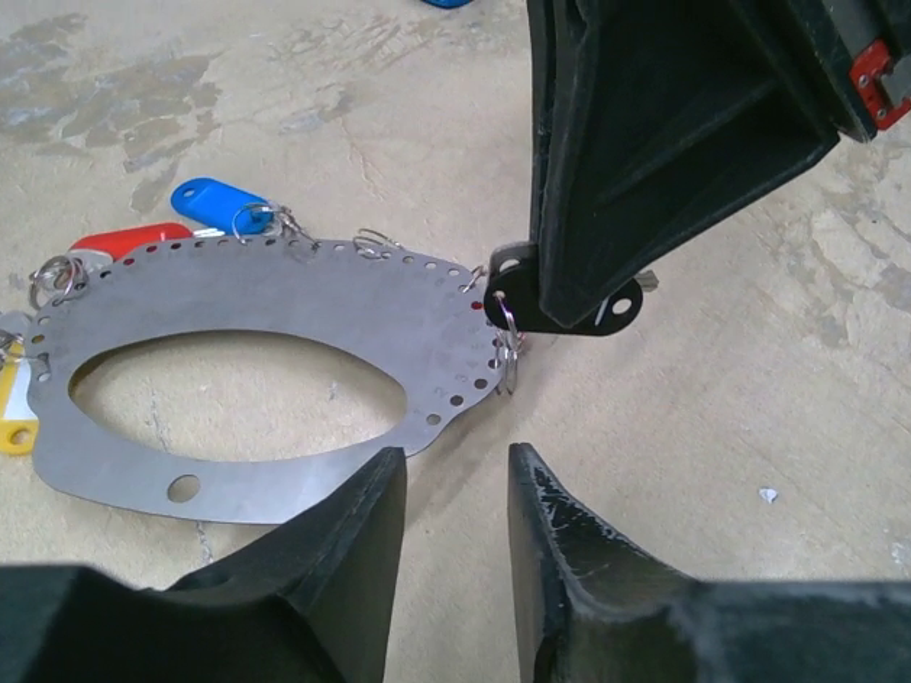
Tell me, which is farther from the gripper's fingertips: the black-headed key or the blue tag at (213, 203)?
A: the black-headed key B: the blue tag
B
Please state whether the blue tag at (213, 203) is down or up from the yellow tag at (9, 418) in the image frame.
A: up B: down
A
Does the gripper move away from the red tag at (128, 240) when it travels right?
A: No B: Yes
B
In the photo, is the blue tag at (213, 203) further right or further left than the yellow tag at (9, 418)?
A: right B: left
A
